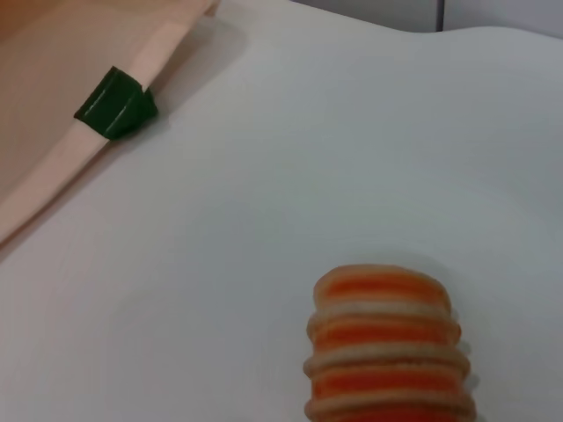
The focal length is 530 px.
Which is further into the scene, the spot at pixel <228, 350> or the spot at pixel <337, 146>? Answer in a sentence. Ranking the spot at pixel <228, 350> and the spot at pixel <337, 146> by depth, the farther comes out as the spot at pixel <337, 146>.
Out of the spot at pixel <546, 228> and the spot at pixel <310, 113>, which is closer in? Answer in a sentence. Of the spot at pixel <546, 228> and the spot at pixel <310, 113>, the camera is closer to the spot at pixel <546, 228>.
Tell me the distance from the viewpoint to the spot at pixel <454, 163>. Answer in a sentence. Judging by eye, the spot at pixel <454, 163> is 0.270 m from the camera.
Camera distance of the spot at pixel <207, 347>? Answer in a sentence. In camera coordinates, the spot at pixel <207, 347> has a depth of 0.237 m.
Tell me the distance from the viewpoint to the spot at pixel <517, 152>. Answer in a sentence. The picture puts the spot at pixel <517, 152> at a depth of 0.267 m.
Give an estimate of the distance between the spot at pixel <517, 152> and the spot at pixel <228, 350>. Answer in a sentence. The Euclidean distance from the spot at pixel <517, 152> to the spot at pixel <228, 350> measures 0.170 m.
